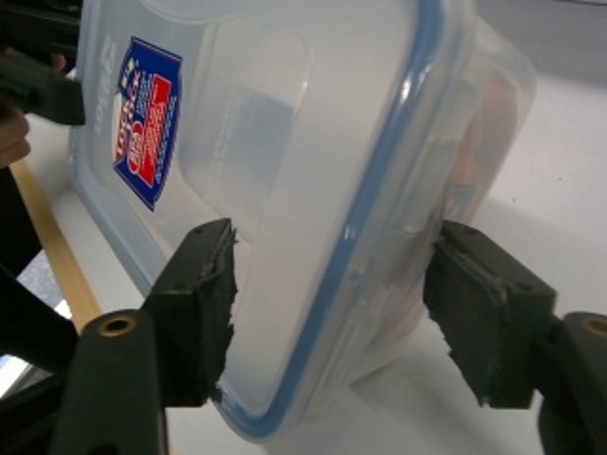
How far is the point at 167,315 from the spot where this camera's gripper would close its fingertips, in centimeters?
5.2

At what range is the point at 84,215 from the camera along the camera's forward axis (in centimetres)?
29.1

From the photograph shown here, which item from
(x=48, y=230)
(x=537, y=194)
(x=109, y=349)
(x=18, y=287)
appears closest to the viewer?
(x=109, y=349)

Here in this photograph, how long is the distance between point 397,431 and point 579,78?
159 mm

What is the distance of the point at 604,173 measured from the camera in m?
0.152

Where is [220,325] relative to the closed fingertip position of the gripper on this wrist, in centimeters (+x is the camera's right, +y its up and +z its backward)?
(-2.3, -1.1, 3.0)

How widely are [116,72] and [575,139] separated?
0.643 ft

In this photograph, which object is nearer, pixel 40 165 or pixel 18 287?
pixel 40 165

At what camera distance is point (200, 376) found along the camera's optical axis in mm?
73

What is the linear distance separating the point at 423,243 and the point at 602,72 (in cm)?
13.6

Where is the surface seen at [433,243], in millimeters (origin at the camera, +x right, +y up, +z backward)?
(30, -4, -95)

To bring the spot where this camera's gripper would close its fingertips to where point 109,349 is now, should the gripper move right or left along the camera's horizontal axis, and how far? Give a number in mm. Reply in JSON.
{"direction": "left", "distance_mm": 35}

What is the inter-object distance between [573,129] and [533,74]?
3.4 centimetres

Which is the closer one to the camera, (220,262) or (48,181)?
(220,262)

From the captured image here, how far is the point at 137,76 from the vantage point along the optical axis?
0.174 m

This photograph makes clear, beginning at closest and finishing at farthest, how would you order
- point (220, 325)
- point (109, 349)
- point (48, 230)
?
point (109, 349) → point (220, 325) → point (48, 230)

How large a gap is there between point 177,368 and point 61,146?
35.1 cm

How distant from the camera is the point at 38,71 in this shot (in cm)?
17.4

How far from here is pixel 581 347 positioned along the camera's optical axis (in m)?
0.061

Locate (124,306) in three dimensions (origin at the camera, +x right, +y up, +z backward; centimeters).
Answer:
(-10.3, -4.5, -23.4)

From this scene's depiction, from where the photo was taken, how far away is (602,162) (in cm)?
15.4

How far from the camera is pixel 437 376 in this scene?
0.147 meters

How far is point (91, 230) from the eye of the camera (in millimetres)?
279

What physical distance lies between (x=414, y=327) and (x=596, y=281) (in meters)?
0.062

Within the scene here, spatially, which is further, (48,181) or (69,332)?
(69,332)

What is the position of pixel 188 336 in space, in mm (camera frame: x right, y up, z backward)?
(-20, -19, -71)

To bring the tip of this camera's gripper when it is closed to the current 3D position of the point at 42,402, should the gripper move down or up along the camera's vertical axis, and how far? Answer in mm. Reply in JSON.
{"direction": "down", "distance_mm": 18}
